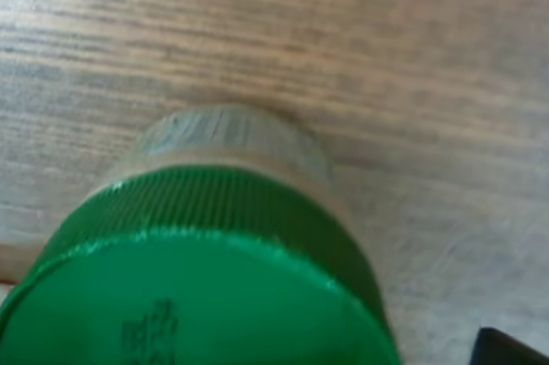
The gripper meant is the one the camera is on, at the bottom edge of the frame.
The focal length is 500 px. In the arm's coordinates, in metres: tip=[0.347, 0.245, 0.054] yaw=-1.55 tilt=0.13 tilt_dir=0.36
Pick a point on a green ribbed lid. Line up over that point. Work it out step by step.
Green ribbed lid: at (203, 308)
Where the gripper would land: (227, 351)
Offset right in the image ~ -0.004 m
Offset up in the image ~ 0.019 m
Image right, in the arm's axes = (cos(yaw), sin(yaw)) = (cos(-1.55), sin(-1.55)) = (0.021, -1.000)
Image up, in the arm's axes = (-sin(yaw), cos(yaw)) = (1.000, 0.021)
Move = offset right * image right + offset up * image up = -0.004 * (0.021, -1.000) + 0.019 * (1.000, 0.021) = (0.019, 0.004) m
Target = tip + move = (0.347, 0.245) + (0.019, 0.004) = (0.366, 0.249) m
Distance to move = sqrt(0.019**2 + 0.004**2) = 0.019 m
Lined up to begin with (within 0.02 m)? 0.019 < 0.02, so yes
